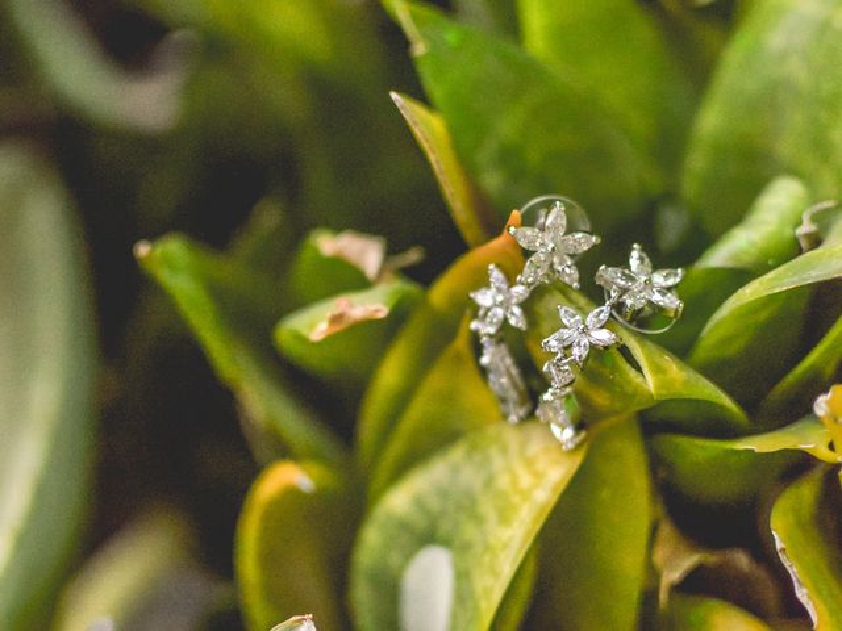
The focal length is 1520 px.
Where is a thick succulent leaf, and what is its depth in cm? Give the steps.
Location: (426, 341)
Opposite edges: (358, 448), (513, 214)
Size in pixels = sqrt((513 - 358)^2 + (448 - 214)^2) = 281 px
Real size ≈ 3.4 cm
Distance = focal length * real size / size in pixels = 1520 * 3.4 / 281 = 18.4 cm
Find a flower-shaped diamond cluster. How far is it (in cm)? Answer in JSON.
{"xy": [553, 249], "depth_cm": 16.6}
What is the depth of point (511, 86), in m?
0.18
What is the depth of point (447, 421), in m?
0.18
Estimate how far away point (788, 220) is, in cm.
17.2
